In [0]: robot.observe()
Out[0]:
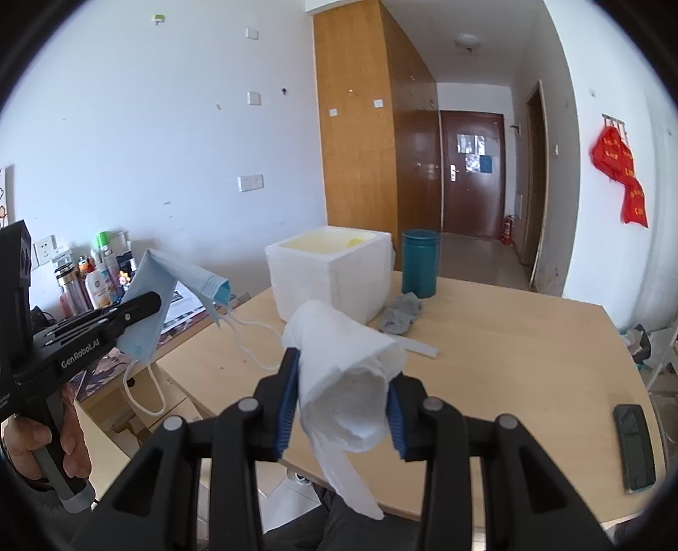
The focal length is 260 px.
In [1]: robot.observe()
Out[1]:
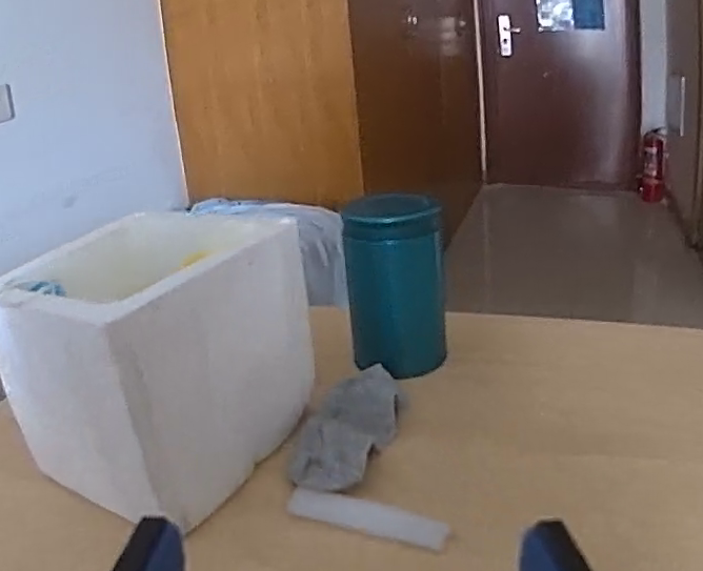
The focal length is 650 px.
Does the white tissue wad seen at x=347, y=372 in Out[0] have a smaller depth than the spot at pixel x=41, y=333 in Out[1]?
yes

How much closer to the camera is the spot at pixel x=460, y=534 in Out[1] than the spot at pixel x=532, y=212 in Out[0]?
188.3 centimetres

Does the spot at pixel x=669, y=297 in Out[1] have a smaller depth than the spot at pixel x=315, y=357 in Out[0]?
no

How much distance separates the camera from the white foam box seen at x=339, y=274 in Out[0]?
39.7 centimetres

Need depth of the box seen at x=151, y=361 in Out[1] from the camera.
34.9 centimetres

